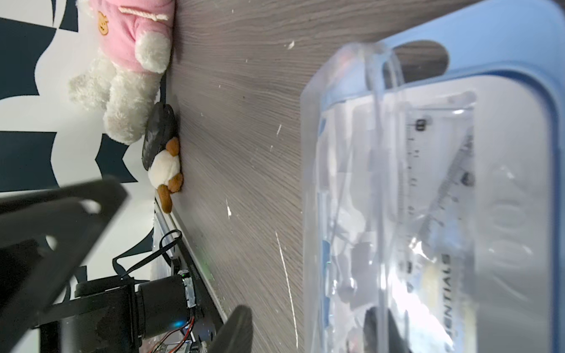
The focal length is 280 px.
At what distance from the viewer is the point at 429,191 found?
0.096 meters

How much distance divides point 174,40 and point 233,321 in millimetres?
501

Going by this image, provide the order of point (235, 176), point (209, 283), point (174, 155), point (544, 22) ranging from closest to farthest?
point (544, 22) → point (235, 176) → point (209, 283) → point (174, 155)

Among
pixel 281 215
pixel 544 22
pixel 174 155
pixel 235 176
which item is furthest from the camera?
pixel 174 155

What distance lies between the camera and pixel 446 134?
0.089 metres

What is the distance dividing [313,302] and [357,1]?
17.4 centimetres

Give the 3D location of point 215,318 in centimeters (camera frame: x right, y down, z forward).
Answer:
(-7.6, 15.7, 36.4)

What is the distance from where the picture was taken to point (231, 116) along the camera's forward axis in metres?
0.295

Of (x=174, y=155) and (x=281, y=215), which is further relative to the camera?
(x=174, y=155)

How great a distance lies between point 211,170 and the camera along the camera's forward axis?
14.43 inches

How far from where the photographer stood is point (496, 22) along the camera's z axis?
7.5cm

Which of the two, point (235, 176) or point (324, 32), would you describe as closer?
point (324, 32)

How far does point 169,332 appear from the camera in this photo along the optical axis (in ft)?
1.375

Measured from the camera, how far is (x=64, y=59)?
53.2 cm

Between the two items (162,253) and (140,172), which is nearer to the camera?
(162,253)

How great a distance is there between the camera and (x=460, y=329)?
91 mm

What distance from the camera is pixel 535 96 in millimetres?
67

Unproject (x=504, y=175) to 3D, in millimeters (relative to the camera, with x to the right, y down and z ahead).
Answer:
(65, 0, 75)

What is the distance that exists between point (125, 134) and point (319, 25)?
1.454 ft

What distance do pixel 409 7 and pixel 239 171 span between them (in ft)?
0.691

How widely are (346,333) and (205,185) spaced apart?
29.2cm

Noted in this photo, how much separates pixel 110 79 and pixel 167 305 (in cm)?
36.0

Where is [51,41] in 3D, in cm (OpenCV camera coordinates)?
(-38.4, -21.5, 51.7)
